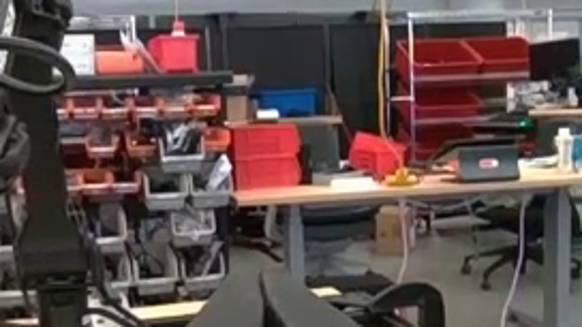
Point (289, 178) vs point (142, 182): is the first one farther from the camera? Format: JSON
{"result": true}
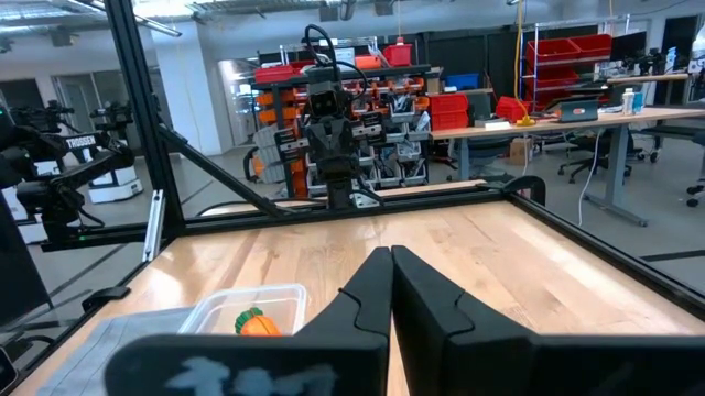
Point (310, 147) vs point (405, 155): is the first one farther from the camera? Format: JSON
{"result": false}
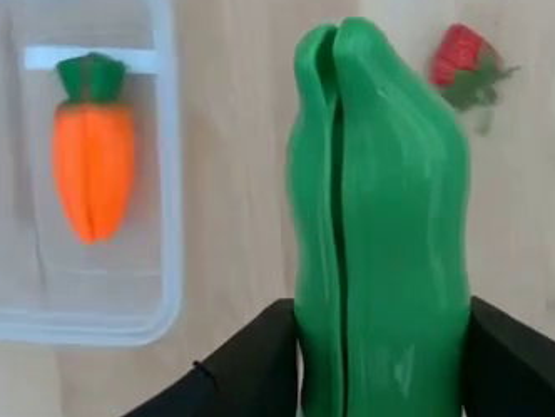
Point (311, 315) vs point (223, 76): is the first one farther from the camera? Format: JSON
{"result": false}
